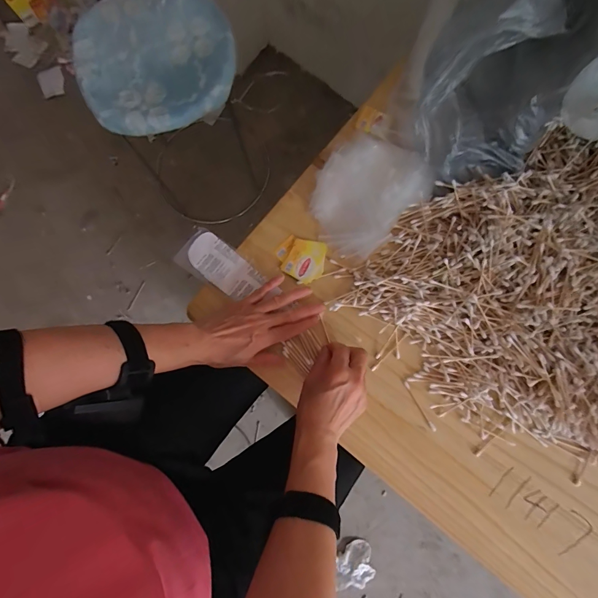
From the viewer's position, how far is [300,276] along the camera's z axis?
48.2 cm

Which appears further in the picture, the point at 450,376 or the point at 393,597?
the point at 393,597

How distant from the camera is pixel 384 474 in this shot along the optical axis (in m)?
0.44

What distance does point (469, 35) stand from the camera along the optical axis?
35.6 centimetres

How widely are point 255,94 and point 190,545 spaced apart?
1.10m

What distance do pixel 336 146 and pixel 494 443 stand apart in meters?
0.45

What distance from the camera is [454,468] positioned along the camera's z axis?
1.434 ft

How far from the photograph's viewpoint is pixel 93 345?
317 millimetres

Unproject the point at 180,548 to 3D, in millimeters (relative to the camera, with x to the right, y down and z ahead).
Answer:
(-118, 249, 344)

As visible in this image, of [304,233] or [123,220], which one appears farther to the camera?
[123,220]

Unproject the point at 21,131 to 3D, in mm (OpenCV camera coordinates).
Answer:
(-842, -507, 1044)

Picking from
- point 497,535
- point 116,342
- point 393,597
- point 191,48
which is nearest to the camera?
point 116,342

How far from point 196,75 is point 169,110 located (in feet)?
0.26

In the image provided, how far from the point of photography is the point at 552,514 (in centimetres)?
42.5

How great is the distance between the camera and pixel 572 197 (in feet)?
1.50

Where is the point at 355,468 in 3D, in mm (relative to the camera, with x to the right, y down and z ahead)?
(77, 233, 475)

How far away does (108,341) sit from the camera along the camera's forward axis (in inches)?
12.90

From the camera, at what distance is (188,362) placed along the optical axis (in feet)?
1.30

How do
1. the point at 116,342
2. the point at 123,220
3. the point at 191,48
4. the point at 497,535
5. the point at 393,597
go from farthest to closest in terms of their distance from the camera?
1. the point at 123,220
2. the point at 393,597
3. the point at 191,48
4. the point at 497,535
5. the point at 116,342

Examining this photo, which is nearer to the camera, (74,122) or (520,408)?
(520,408)

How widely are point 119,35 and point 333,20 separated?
21.50 inches

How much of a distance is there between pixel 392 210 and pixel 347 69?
79.0 centimetres

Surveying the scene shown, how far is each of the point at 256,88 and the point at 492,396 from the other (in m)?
1.02
